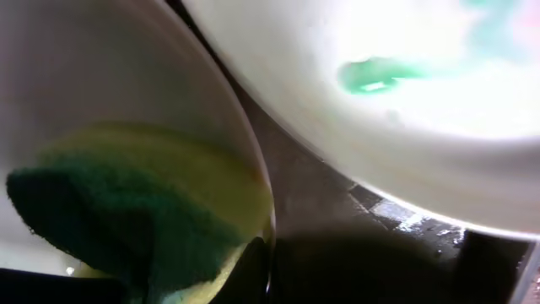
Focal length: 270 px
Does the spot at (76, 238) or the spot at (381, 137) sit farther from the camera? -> the spot at (76, 238)
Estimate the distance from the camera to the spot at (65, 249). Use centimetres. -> roughly 12.8 cm
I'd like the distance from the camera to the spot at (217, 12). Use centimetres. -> roughly 8.4 cm
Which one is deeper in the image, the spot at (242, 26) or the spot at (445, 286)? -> the spot at (445, 286)
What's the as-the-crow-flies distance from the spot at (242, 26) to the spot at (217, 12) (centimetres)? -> roughly 0.9 cm
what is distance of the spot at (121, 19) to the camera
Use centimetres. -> roughly 9.3 cm
